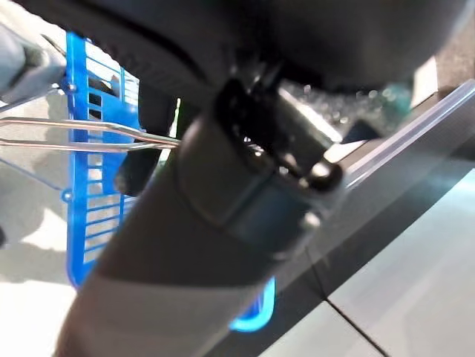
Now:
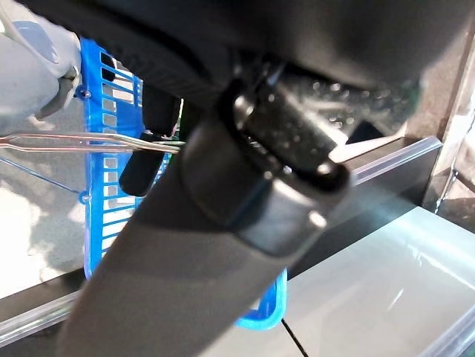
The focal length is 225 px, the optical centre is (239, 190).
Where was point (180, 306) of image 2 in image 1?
moved
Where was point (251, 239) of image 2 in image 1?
moved
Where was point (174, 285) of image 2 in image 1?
moved
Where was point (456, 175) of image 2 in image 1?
out of view
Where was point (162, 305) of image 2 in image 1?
moved
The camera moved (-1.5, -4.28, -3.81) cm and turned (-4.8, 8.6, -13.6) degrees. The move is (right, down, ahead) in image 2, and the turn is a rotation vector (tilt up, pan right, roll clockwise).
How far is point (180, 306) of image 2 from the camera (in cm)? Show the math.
In image 1: it moved, so can't triangulate
Estimated depth ≈ 5.1 cm
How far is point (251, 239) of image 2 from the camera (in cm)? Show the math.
In image 1: it moved, so can't triangulate
Estimated depth ≈ 5.1 cm
